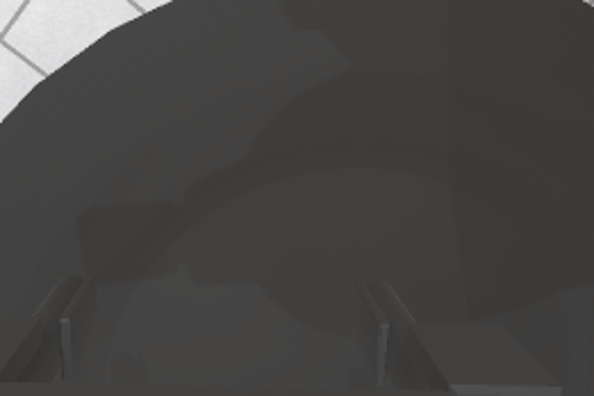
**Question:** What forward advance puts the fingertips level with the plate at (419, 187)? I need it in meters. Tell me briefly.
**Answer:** 0.030 m from the fingertips.

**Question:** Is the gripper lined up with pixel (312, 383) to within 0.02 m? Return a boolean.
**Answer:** False

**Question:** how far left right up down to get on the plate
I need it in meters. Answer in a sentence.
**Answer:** Correction is 0.057 m to the right and 0.022 m up.

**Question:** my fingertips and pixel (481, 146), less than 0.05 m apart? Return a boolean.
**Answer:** False

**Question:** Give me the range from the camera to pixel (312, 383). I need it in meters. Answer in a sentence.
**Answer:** It's 0.163 m away.

